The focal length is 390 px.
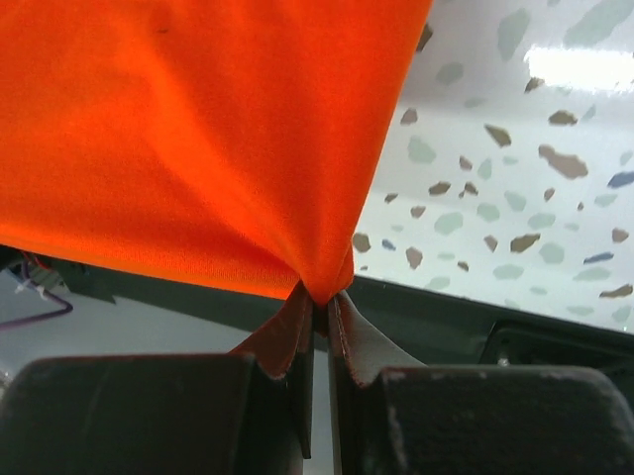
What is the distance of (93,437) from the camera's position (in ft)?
0.098

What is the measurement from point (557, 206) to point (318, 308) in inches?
7.24

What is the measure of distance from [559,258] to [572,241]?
0.016 m

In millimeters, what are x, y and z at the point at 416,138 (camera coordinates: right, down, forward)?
(55, -63, 232)

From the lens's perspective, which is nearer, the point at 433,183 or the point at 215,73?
the point at 215,73

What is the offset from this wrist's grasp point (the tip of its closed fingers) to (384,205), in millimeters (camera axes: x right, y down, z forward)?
(43, -44, 120)

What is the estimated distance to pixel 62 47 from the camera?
0.147m

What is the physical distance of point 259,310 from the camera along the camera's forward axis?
0.382 m

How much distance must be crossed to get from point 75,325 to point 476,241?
20.91 inches

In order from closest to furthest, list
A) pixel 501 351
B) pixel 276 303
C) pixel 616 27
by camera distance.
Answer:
pixel 616 27
pixel 501 351
pixel 276 303

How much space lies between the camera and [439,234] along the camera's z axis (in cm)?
27.1

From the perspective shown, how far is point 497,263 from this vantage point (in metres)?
0.273

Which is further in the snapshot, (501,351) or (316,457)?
(316,457)

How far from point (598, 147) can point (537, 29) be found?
73mm

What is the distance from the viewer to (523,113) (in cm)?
20.6

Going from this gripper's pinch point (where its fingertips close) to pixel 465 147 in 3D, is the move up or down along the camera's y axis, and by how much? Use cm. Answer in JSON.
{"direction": "up", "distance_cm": 7.4}

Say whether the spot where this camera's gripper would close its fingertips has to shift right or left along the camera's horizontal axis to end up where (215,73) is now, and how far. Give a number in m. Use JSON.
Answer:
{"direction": "left", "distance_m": 0.038}

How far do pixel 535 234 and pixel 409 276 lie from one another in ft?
0.310

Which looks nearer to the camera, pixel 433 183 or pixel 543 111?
pixel 543 111

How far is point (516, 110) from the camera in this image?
0.677ft

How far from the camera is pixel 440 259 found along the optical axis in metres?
0.285

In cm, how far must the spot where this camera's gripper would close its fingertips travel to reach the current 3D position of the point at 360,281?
17.6

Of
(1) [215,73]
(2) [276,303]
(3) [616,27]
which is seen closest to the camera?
(1) [215,73]

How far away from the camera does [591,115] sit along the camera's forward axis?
0.198 m

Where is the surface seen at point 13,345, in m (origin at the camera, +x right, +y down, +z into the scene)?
(-0.511, 0.168, 0.631)

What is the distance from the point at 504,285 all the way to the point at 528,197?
76 mm

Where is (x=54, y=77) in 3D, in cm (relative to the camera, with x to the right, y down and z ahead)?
(-10.4, -6.4, 14.9)
